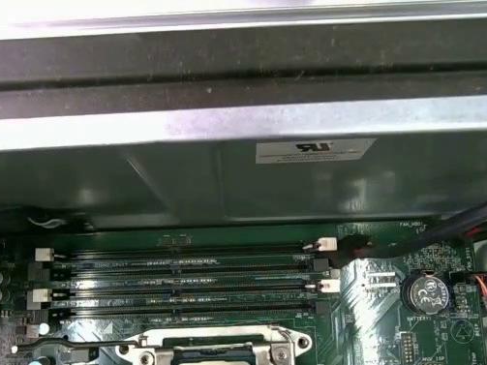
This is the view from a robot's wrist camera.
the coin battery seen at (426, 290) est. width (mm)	24
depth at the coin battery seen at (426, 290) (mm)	197
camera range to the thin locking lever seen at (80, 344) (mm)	200
